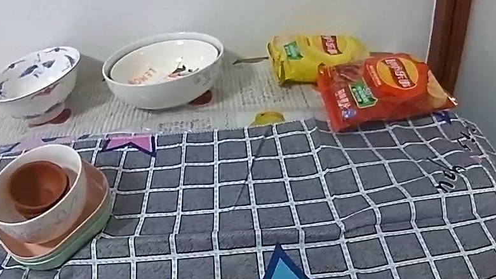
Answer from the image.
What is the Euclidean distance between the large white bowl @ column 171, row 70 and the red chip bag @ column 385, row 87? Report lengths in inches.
14.4
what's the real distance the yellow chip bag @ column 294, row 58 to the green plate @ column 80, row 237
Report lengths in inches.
16.4
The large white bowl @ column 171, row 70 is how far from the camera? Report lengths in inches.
26.0
